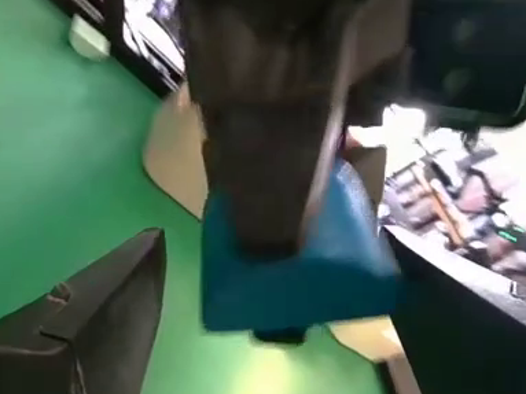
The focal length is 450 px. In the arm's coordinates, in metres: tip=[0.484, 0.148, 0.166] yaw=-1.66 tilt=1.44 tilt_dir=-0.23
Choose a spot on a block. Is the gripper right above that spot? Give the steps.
Block: at (298, 267)
Spot straight below the gripper: (284, 252)
Error right in the picture ≈ -0.007 m, after correcting for the viewing angle (in raw pixels, the point is right of the landing spot)
Error up in the picture ≈ -0.018 m
Picture right, in the arm's axes = (cos(yaw), sin(yaw)) = (cos(-1.66), sin(-1.66)) = (-0.089, -0.996)
Picture up, in the arm's axes = (-sin(yaw), cos(yaw)) = (0.996, -0.089)
Move = error right * picture right + error up * picture up = -0.007 * (-0.089, -0.996) + (-0.018) * (0.996, -0.089) = (-0.017, 0.009) m
New position = tip + move = (0.484, 0.148) + (-0.017, 0.009) = (0.467, 0.157) m
Length of the move = sqrt((-0.017)^2 + 0.009^2) = 0.019 m
Lined up (within 0.02 m)? 0.019 < 0.02, so yes
